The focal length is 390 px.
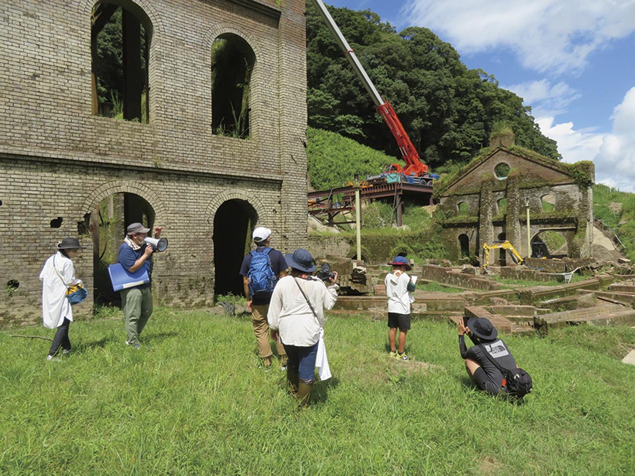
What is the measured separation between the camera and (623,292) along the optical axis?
11781 mm

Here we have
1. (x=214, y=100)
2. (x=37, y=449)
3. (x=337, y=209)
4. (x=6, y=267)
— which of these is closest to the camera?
(x=37, y=449)

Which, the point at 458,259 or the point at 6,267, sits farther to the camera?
the point at 458,259

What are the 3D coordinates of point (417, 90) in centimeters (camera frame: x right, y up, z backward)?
(1076, 1583, -4247)

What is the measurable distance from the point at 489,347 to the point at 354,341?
274 centimetres

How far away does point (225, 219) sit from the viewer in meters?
13.7

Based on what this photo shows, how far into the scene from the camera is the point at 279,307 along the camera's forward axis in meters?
3.90

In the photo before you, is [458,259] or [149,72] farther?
[458,259]

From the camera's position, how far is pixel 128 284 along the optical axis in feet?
16.7

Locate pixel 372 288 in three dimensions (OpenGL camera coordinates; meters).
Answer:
(1.63, -1.50, -11.74)

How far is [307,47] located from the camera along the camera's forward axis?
4319 cm

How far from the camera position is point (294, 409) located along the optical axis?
12.6 feet

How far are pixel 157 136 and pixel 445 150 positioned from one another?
4193cm

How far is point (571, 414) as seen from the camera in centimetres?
425

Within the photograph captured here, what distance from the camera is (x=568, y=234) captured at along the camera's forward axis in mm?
23922

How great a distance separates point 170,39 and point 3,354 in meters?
8.17

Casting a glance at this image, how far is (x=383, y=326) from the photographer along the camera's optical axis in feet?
27.5

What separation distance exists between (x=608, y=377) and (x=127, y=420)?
6.39m

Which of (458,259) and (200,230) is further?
(458,259)

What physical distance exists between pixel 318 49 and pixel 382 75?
25.4 feet

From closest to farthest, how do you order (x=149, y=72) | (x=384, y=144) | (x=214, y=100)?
1. (x=149, y=72)
2. (x=214, y=100)
3. (x=384, y=144)

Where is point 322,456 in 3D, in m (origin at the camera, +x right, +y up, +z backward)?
(0.04, -1.73, -3.11)

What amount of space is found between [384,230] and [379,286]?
14.2m
